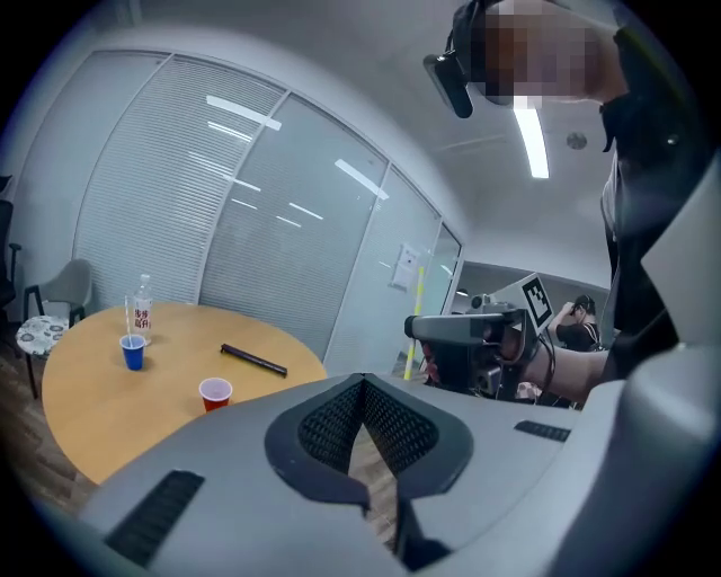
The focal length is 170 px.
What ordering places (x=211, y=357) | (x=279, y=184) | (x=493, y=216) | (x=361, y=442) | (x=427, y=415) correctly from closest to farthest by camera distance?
(x=427, y=415), (x=211, y=357), (x=279, y=184), (x=361, y=442), (x=493, y=216)

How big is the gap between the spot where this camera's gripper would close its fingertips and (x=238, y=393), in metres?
0.496

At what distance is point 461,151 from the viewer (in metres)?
1.752

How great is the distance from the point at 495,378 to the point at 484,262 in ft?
9.795

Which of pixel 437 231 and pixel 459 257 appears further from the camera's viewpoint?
pixel 459 257

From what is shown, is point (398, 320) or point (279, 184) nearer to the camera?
point (279, 184)

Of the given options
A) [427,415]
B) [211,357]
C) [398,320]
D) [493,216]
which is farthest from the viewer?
[493,216]

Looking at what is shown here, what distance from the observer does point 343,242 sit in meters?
1.375

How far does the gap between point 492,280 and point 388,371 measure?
3460 millimetres

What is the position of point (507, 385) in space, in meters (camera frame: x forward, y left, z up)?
(0.151, -0.176, -0.117)

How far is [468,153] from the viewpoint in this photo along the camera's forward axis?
1.790 m

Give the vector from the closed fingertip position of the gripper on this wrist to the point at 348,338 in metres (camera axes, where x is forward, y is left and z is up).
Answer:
(1.521, 0.132, -0.434)

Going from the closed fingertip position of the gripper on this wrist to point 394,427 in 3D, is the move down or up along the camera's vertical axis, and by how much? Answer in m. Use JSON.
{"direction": "down", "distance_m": 0.020}

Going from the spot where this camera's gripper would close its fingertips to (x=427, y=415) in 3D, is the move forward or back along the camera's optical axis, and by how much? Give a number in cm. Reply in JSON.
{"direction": "back", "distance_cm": 4.8}

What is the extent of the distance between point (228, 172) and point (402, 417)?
138.0 centimetres

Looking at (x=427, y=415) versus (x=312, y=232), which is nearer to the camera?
(x=427, y=415)

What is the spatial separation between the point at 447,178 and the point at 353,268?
2007 millimetres

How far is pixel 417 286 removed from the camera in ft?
6.856

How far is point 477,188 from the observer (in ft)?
7.988

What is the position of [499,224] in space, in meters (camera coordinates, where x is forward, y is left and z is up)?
(2.295, -2.320, 1.082)

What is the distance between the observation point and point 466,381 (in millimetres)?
184

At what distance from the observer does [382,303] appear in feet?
5.874

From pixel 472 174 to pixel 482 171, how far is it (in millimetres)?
176

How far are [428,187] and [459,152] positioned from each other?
0.829 meters

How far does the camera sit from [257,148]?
838 mm

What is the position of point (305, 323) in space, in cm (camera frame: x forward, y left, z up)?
(133.7, 45.2, -28.5)

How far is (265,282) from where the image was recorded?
1093 mm
